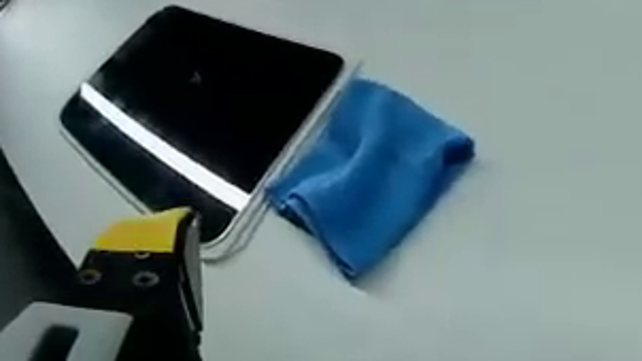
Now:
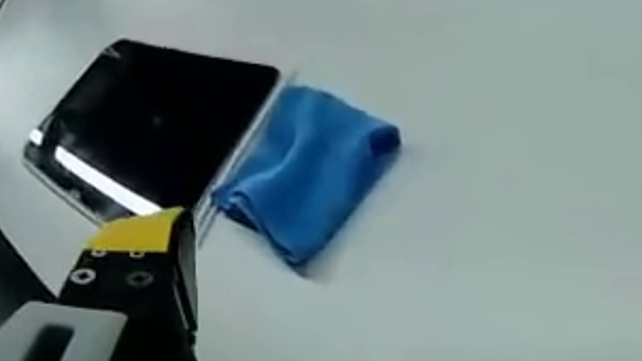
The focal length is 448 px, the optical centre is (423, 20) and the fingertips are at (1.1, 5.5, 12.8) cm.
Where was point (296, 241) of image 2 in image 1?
[354, 252]
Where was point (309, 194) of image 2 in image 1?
[372, 203]
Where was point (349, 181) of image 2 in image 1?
[416, 192]
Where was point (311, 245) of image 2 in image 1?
[369, 257]
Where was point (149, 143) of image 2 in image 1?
[199, 123]
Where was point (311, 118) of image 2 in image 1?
[379, 119]
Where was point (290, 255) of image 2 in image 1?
[346, 267]
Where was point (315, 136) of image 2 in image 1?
[383, 141]
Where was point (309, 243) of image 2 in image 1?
[367, 255]
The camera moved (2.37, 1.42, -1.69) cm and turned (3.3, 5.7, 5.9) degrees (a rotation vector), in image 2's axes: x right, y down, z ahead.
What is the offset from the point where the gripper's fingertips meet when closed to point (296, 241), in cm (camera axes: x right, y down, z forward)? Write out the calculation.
Match in image 1: (354, 252)
Lens distortion: noticeable, but triangulation still works here
Without the rotation = (354, 252) rotated by (-3.3, -5.7, -5.9) degrees = (332, 299)
Parallax in y = 299 − 241 = 58 px
Pixels from centre = 299 − 20 = 279 px
Depth = (focal length × move down − pixels from centre × move ahead) / parallax = (448 × 1.42 − 279 × (-1.69)) / 58 = (636.16 − (-471.51)) / 58 = 1107.67 / 58 = 19.1 cm
Right of the camera ≈ -6.1 cm
Down from the camera ≈ 10.7 cm
From the fingertips = (right, down, depth) − fingertips = (-6.1, 10.7, 19.1) − (1.1, 5.5, 12.8) = (-7.2, 5.2, 6.3) cm
Would the fingertips close on that exact spot? no
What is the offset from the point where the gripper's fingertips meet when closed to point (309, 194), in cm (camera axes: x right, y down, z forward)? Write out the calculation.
Match in image 1: (372, 203)
Lens distortion: noticeable, but triangulation still works here
Without the rotation = (372, 203) rotated by (-3.3, -5.7, -5.9) degrees = (346, 244)
Parallax in y = 244 − 194 = 50 px
Pixels from centre = 244 − 20 = 224 px
Depth = (focal length × move down − pixels from centre × move ahead) / parallax = (448 × 1.42 − 224 × (-1.69)) / 50 = (636.16 − (-378.56)) / 50 = 1014.72 / 50 = 20.3 cm
Right of the camera ≈ -5.6 cm
Down from the camera ≈ 8.6 cm
From the fingertips = (right, down, depth) − fingertips = (-5.6, 8.6, 20.3) − (1.1, 5.5, 12.8) = (-6.7, 3.1, 7.5) cm
Would the fingertips close on that exact spot? no
